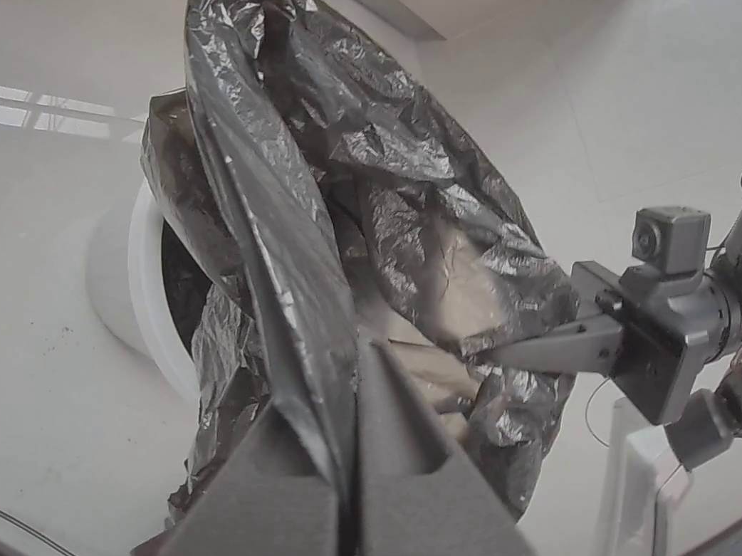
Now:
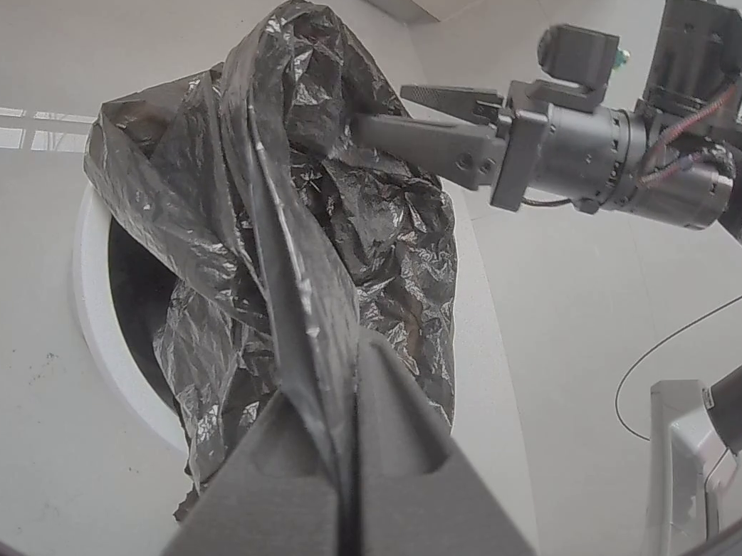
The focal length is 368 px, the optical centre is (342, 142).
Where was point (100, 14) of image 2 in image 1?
[130, 13]
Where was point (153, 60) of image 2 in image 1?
[176, 61]
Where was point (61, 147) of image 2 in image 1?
[88, 137]
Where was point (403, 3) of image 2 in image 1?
[412, 20]
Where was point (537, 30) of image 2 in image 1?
[539, 57]
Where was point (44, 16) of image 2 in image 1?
[78, 11]
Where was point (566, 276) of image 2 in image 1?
hidden
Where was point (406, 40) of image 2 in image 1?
[413, 54]
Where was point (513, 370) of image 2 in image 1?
hidden
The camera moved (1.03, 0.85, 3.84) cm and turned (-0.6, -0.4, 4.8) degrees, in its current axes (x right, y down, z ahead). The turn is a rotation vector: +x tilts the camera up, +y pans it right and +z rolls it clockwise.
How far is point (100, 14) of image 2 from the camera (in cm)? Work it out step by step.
Match in image 1: (130, 13)
Lens distortion: too large to triangulate
Depth by eye: about 40.3 cm
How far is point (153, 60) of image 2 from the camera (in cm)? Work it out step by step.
Match in image 1: (176, 61)
Lens distortion: too large to triangulate
Depth by eye: about 44.6 cm
